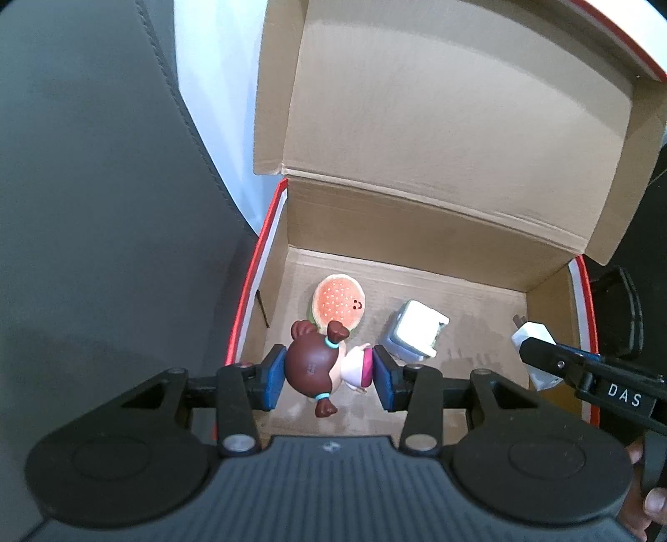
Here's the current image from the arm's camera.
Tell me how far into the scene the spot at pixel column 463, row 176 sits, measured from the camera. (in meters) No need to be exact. approximately 0.23 meters
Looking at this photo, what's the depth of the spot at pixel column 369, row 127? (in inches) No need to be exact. approximately 9 inches
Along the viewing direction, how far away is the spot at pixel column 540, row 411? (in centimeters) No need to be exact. approximately 6 centimeters
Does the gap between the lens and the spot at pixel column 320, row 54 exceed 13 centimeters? yep
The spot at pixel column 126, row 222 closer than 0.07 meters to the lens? nope
